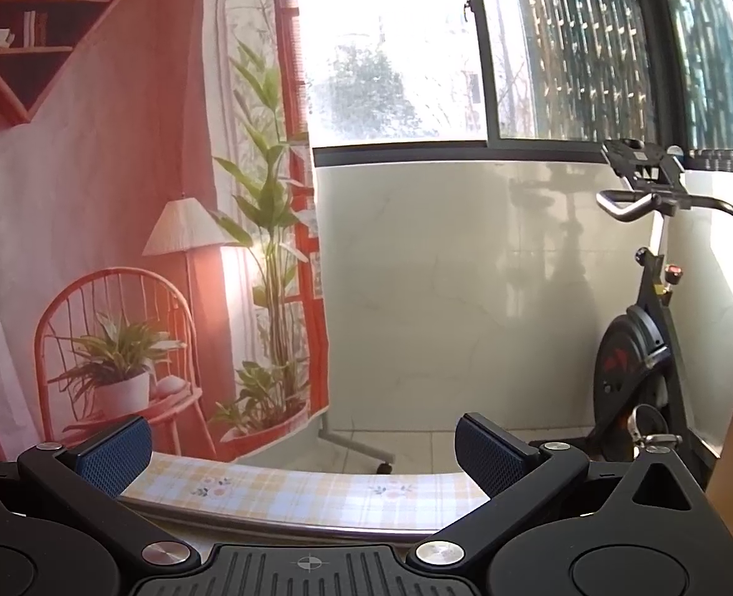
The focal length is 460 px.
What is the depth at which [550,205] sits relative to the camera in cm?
150.1

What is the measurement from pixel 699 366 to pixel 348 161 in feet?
4.242

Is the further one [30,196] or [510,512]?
[30,196]

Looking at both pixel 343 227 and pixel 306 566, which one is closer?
pixel 306 566

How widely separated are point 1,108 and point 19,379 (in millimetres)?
540

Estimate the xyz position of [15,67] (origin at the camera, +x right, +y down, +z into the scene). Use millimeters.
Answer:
(-657, -460, 623)

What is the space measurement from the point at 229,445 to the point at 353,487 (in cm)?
65.6

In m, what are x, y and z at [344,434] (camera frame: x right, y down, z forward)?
(-0.076, 0.508, 1.682)

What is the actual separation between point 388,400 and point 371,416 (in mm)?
89

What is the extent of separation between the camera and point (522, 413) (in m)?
1.664

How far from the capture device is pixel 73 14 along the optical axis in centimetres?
69.1

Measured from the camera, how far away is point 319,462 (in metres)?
1.513

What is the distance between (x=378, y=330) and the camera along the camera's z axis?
1.631 metres

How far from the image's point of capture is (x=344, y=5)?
1.459 m

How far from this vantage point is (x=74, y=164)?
30.59 inches

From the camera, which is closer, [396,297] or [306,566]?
[306,566]

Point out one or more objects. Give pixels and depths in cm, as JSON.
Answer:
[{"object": "backdrop", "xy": [76, 197], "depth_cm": 79.3}]

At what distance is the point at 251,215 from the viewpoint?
1.194 metres
